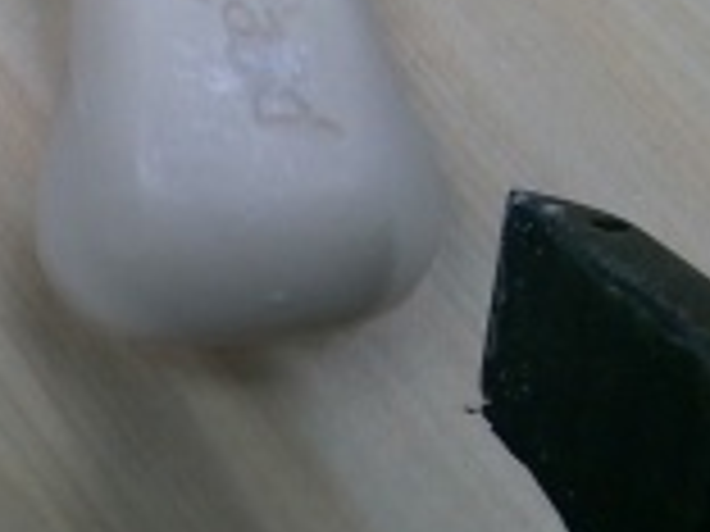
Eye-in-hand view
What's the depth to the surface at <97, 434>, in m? 0.131
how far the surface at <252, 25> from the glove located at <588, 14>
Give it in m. not visible
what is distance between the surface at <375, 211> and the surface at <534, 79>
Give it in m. 0.052
